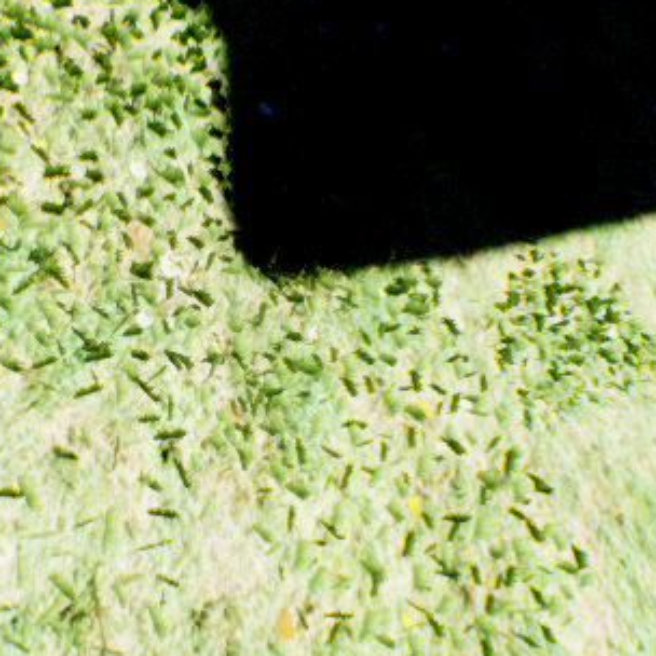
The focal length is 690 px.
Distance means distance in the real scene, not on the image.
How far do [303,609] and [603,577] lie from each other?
1763 mm

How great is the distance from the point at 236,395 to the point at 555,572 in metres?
1.83

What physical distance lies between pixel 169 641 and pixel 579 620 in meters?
2.05

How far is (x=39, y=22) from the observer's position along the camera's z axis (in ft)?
8.90

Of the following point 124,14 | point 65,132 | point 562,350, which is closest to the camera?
point 65,132

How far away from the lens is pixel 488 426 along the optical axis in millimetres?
3756

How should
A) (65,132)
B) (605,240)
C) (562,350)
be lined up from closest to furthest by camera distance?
(65,132) < (562,350) < (605,240)

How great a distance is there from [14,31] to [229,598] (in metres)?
2.39

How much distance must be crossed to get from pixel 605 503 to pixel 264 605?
2188 mm

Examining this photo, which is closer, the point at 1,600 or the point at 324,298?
the point at 1,600

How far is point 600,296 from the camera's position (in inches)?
194

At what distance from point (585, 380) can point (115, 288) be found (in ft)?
9.86

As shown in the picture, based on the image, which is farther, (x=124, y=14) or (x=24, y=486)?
(x=124, y=14)

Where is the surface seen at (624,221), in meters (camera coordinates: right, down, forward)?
(2.02, -0.76, 5.47)

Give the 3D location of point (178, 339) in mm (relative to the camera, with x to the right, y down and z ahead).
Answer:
(-603, 47, 2673)

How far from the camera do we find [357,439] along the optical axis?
2974 mm

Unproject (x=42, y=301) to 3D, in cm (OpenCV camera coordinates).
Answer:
(-104, -10, 235)

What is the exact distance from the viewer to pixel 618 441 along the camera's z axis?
170 inches

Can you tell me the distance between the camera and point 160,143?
3.04 meters

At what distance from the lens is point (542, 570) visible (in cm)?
335

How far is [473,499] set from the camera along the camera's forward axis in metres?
3.41

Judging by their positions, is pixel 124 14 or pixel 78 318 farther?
pixel 124 14

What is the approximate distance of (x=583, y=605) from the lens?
3528mm
